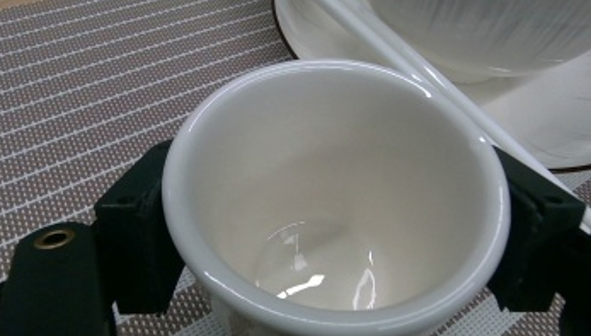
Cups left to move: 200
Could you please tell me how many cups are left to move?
There are 200 cups left to move.
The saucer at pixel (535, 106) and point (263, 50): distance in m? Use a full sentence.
The real-world distance between the saucer at pixel (535, 106) and point (263, 50) is approximately 0.136 m.
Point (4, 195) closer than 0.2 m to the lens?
yes
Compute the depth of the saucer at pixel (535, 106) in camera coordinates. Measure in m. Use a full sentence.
The camera sees the saucer at pixel (535, 106) at a depth of 0.174 m.
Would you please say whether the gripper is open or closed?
Open, with fingers either side of a cup
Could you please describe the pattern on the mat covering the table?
The mat has a woven texture with pale stripes running across a brownish-grey background.
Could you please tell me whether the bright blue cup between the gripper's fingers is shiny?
The cup between the fingers is shiny, but it is white rather than bright blue.
